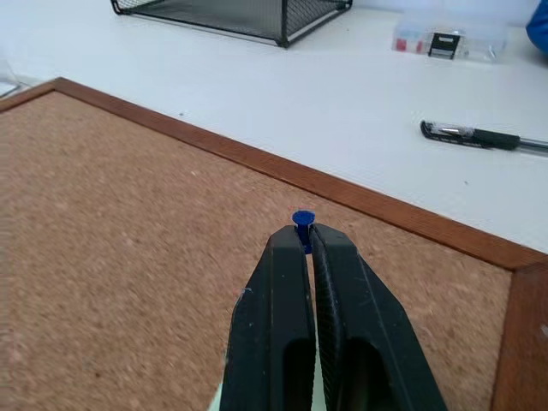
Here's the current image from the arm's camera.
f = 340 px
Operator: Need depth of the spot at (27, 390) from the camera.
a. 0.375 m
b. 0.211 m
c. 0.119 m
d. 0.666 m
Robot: c
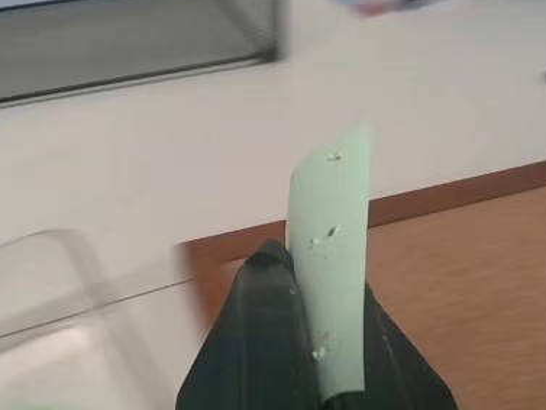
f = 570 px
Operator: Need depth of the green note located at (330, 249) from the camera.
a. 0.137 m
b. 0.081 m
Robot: b
